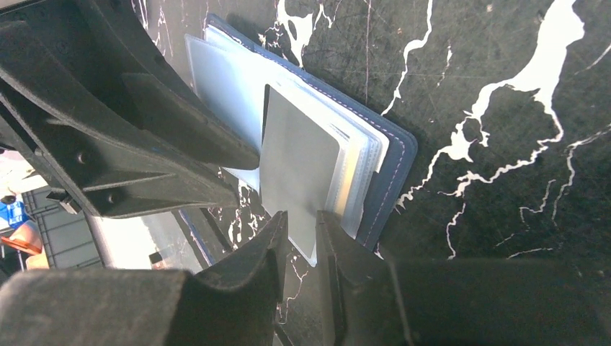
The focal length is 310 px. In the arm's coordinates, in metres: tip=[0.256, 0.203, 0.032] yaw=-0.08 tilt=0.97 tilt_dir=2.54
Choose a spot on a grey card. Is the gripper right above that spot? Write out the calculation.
Grey card: pixel (300, 151)
Going straight down, the gripper lands at: (335, 201)
Error right in the image: about -0.011 m
Error up in the image: about 0.027 m
Image right, in the arm's axes = (cos(yaw), sin(yaw)) = (cos(-0.08), sin(-0.08)) = (0.997, -0.080)
Image up, in the arm's axes = (-sin(yaw), cos(yaw)) = (0.080, 0.997)
Move = error right * image right + error up * image up = -0.011 * (0.997, -0.080) + 0.027 * (0.080, 0.997) = (-0.009, 0.028) m
Target = tip + move = (0.256, 0.203) + (-0.009, 0.028) = (0.247, 0.231) m
Distance to move = sqrt((-0.009)^2 + 0.028^2) = 0.029 m
Lined up (within 0.02 m)? 0.029 >= 0.02, so no
